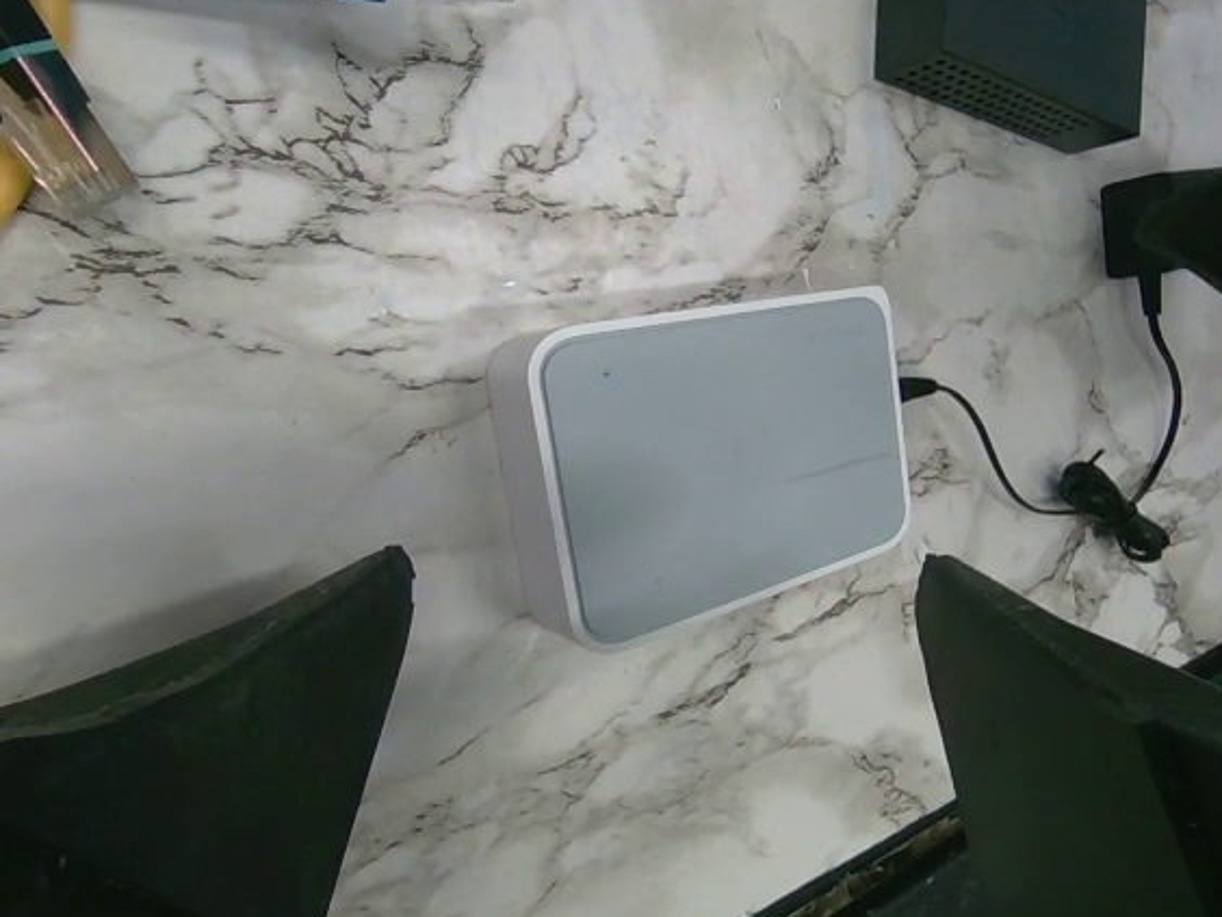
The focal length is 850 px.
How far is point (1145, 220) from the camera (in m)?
0.28
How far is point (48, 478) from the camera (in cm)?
14.1
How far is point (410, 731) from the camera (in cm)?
17.9
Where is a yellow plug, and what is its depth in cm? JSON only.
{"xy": [48, 5], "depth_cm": 13.5}
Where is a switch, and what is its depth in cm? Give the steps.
Location: (718, 460)
Endpoints: (682, 310), (730, 610)
Size in pixels = √((730 − 682)² + (610 − 310)²) = 304 px
True size ≈ 6.9 cm
Distance from the camera = focal length × true size / size in pixels = 850 × 6.9 / 304 = 19.3 cm
